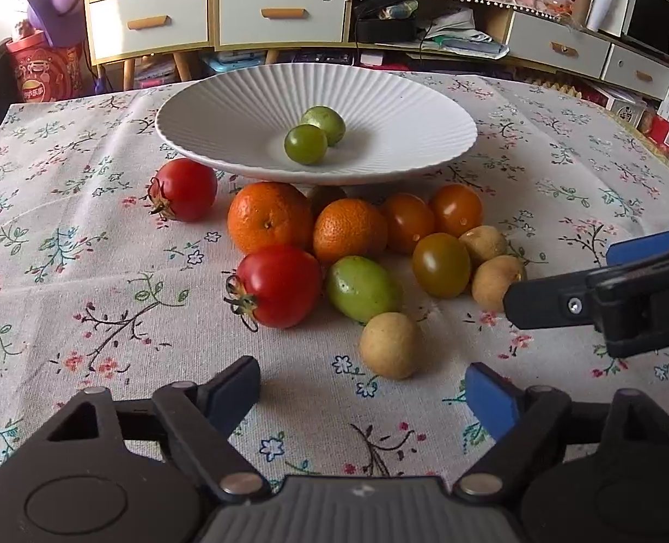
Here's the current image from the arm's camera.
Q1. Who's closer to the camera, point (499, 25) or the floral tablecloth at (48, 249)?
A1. floral tablecloth at (48, 249)

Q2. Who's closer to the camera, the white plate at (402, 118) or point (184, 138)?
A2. point (184, 138)

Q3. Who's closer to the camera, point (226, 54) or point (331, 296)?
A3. point (331, 296)

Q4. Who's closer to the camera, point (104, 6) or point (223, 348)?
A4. point (223, 348)

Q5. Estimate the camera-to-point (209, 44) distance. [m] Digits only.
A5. 1.001

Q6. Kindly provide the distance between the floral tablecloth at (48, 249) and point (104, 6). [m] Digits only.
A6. 1.081

